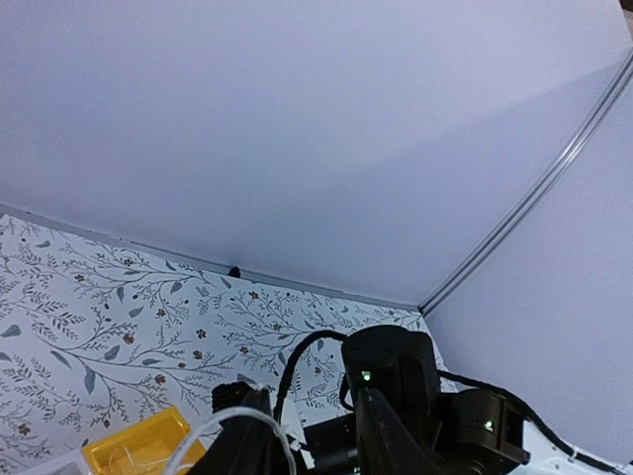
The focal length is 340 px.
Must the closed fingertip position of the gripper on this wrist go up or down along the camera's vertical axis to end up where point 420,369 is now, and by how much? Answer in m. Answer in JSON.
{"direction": "down", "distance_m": 0.044}

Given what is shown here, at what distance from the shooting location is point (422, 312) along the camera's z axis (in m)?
0.922

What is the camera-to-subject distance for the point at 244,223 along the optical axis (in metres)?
0.597

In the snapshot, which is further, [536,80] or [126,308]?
[536,80]

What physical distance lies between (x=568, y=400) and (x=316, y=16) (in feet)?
2.794

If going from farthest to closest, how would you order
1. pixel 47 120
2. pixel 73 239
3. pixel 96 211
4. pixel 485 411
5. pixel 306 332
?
pixel 306 332
pixel 96 211
pixel 73 239
pixel 47 120
pixel 485 411

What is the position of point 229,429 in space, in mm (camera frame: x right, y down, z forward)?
(-20, 47, 69)

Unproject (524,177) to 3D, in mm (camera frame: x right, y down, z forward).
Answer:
(501, -131, 685)

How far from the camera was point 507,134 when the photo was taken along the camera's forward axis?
58.8 cm

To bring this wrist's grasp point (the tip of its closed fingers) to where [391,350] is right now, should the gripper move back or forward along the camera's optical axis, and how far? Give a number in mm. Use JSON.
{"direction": "forward", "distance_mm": 139}

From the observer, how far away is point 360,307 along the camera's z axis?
762mm

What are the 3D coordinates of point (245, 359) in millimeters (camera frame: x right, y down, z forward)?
(-107, 201, 502)

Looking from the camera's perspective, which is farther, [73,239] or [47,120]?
[73,239]

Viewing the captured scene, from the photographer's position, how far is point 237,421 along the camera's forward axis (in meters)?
0.073

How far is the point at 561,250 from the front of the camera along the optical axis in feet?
2.088

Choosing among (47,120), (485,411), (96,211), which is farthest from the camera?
(96,211)

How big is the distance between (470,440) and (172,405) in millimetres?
364

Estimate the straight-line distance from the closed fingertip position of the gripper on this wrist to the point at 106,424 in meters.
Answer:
0.380

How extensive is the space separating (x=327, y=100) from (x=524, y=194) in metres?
0.571

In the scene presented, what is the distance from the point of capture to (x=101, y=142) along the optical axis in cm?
42.7

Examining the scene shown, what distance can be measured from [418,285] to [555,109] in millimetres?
558

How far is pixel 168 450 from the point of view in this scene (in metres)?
0.329

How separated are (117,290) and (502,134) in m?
0.756

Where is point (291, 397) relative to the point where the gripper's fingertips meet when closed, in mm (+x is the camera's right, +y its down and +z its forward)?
(-35, 209, 398)

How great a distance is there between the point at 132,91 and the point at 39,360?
0.382m

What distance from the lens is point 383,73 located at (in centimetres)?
46.4

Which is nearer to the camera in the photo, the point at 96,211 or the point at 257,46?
the point at 257,46
